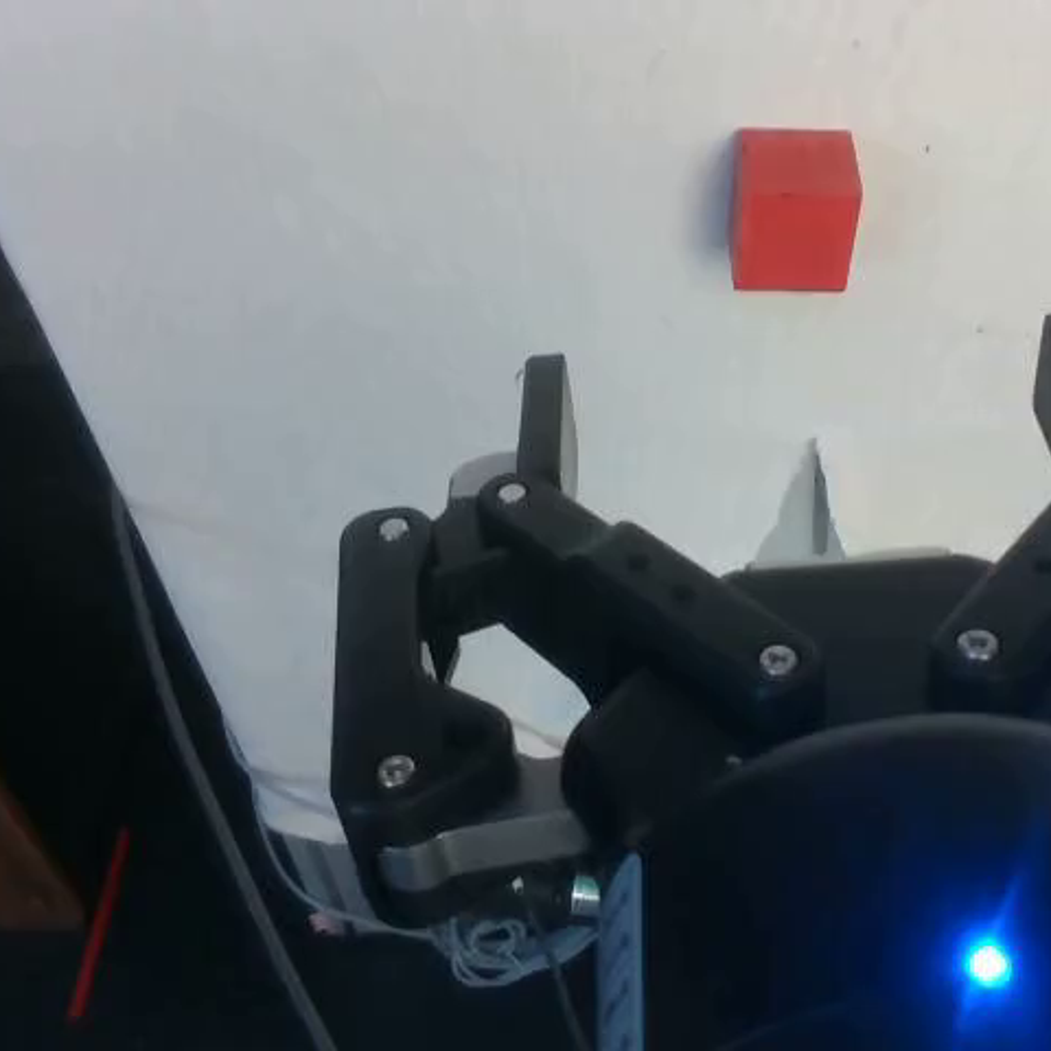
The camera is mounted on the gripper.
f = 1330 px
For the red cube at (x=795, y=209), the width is 5 centimeters.
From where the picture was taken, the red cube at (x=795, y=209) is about 54 centimeters away.
